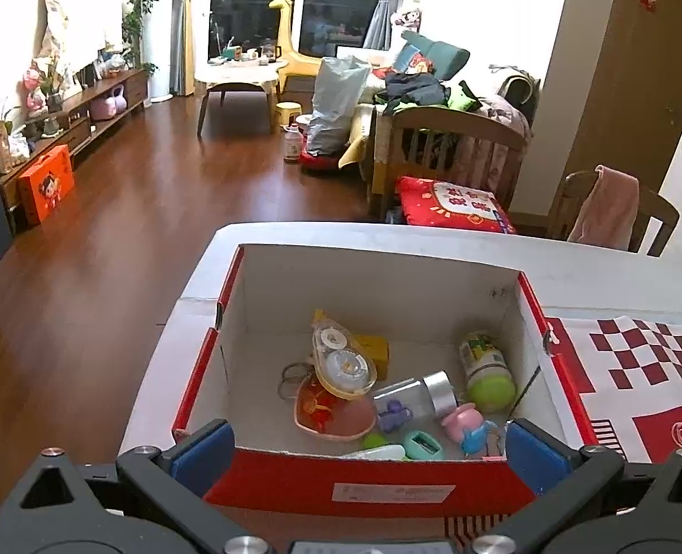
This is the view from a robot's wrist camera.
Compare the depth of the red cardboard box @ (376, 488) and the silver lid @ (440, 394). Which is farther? the silver lid
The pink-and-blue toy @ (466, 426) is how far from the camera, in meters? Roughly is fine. I'd say 0.34 m.
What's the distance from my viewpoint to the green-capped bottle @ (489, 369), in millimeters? It's about 374 mm away.
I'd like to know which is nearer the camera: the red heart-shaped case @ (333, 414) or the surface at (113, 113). Looks like the red heart-shaped case @ (333, 414).
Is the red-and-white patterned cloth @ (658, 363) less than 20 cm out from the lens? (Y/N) N
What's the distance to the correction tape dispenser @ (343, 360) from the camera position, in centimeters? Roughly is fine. The correction tape dispenser @ (343, 360) sits about 35 cm away.
